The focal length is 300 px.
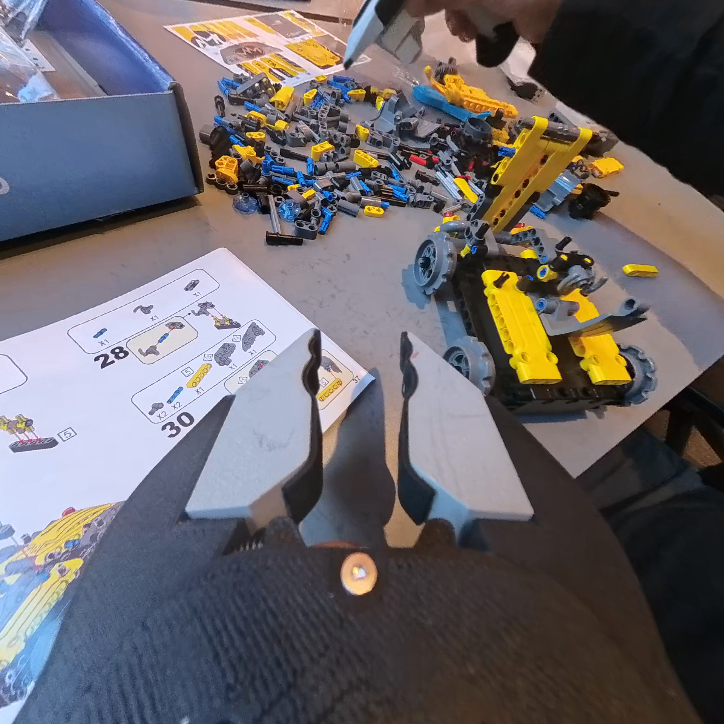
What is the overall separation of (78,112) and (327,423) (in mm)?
177

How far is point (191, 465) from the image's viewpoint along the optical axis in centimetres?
7.2

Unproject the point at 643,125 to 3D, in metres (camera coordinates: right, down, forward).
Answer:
(0.251, -0.211, 0.270)

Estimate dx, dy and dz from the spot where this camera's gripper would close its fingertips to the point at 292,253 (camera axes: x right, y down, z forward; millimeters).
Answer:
(-46, -57, 51)

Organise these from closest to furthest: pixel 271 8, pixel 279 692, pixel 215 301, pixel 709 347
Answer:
1. pixel 279 692
2. pixel 215 301
3. pixel 709 347
4. pixel 271 8

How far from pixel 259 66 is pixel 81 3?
172 millimetres

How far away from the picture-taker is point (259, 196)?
0.691 feet

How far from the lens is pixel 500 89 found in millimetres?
442

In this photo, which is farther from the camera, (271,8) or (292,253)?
(271,8)

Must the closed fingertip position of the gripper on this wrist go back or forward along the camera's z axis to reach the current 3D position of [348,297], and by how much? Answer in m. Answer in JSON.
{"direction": "forward", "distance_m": 0.046}

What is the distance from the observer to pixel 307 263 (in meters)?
0.203

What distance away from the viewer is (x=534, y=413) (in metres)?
0.190

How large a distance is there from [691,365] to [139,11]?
602 millimetres

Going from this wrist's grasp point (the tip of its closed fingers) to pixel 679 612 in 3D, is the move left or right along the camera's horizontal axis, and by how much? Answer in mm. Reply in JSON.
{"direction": "right", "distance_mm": 184}

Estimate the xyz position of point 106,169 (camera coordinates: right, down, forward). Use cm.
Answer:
(-13.0, -9.8, 15.4)

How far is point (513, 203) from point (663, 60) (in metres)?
0.177

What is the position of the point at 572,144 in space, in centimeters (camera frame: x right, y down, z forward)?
(12.5, -12.9, 18.1)

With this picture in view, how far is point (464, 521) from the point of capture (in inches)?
2.47

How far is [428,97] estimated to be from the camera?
35.3 cm

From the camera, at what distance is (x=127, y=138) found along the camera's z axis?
0.151 metres

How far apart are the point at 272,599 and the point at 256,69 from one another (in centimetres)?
42.4

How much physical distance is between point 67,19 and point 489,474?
0.358m

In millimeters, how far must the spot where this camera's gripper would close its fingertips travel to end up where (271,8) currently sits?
495

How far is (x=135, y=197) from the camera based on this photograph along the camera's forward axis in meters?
0.173

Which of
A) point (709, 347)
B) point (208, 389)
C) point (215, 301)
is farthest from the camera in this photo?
point (709, 347)

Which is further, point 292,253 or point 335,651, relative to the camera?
point 292,253

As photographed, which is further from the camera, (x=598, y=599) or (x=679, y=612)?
(x=679, y=612)
